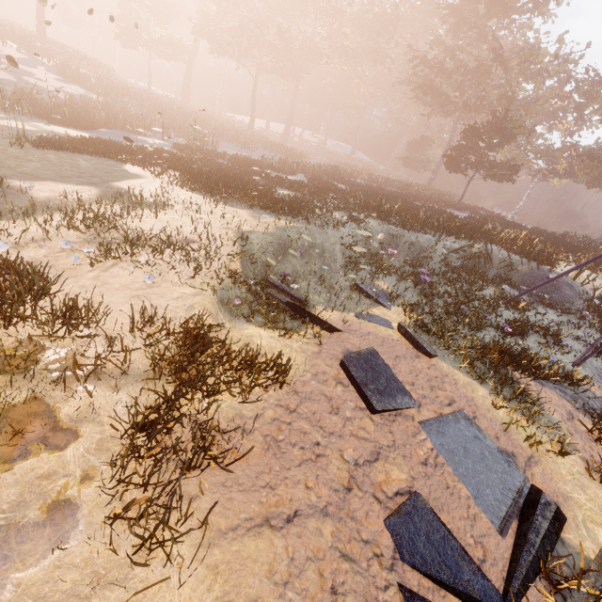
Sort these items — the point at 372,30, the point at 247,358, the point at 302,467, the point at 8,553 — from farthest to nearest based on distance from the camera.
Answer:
the point at 372,30, the point at 247,358, the point at 302,467, the point at 8,553

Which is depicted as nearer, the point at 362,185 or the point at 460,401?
the point at 460,401

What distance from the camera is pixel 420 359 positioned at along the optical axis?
6.88 meters

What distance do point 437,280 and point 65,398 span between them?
11.8m

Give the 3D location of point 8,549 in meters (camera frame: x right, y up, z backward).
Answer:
(-2.37, -2.01, -2.44)

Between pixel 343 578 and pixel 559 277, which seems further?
pixel 559 277

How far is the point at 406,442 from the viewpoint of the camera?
4715 millimetres

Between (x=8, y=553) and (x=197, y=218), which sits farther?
(x=197, y=218)

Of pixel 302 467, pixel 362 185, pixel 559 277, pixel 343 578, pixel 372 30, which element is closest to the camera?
pixel 343 578

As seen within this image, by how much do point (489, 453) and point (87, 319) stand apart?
670cm

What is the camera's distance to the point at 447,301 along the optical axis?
10250 mm

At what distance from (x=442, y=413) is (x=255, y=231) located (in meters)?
6.74

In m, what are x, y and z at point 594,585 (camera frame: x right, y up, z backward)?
(3.22, -3.12, -3.30)

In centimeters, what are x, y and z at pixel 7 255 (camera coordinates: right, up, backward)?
(-602, 94, -619)

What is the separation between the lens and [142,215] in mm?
8133

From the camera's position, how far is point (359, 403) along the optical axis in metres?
5.23

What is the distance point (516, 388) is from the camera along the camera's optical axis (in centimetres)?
632

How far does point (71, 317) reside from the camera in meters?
4.71

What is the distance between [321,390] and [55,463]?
142 inches

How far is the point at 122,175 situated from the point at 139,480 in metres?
12.3

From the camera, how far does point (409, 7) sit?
52.8 meters

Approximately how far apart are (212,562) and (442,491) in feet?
10.2

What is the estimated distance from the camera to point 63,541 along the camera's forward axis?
2582 mm
